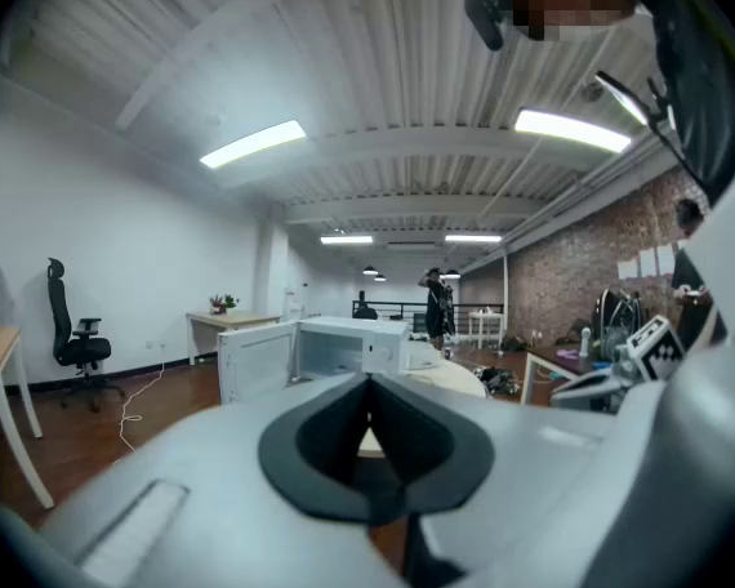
viewer distance to the spot at pixel (x=307, y=142) = 6.2 feet.
which farther the spot at pixel (x=197, y=235) vs the spot at pixel (x=424, y=267) = The spot at pixel (x=424, y=267).
the spot at pixel (x=298, y=283) ↔ the spot at pixel (x=388, y=195) distance = 9.6 feet.
farther object (the spot at pixel (x=388, y=195) | the spot at pixel (x=473, y=343)) = The spot at pixel (x=473, y=343).
the spot at pixel (x=298, y=283) depth = 15.2 feet.
